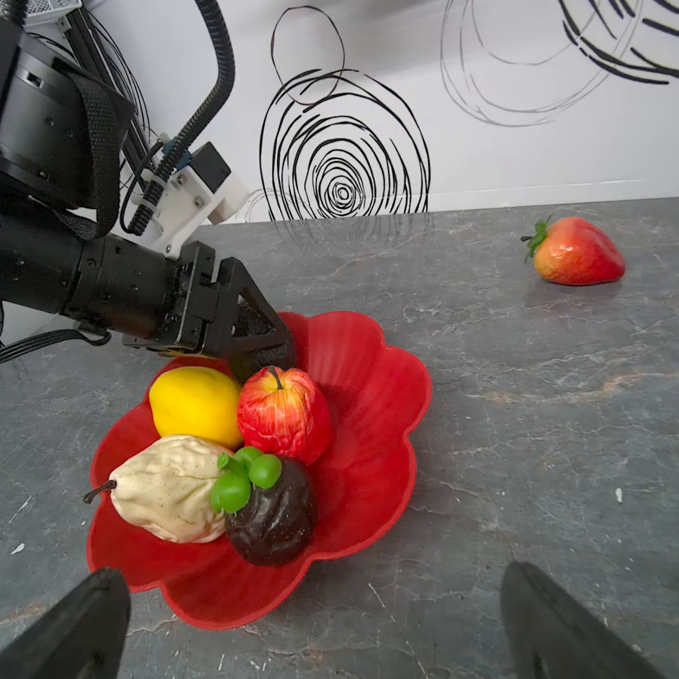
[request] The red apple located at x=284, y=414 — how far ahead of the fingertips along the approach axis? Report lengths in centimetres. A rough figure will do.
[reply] 16 centimetres
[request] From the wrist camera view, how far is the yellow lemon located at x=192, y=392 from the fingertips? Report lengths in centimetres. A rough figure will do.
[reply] 24 centimetres
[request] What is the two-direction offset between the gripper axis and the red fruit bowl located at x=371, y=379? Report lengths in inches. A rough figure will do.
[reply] 2 inches to the right / 3 inches down
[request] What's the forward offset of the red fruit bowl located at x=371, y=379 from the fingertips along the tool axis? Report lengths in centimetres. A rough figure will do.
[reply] 22 centimetres
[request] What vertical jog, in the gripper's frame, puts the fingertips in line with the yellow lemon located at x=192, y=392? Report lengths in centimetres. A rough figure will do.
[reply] 8 centimetres down
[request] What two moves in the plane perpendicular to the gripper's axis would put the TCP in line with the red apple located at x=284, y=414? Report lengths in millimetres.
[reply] 16 millimetres to the left / 65 millimetres down
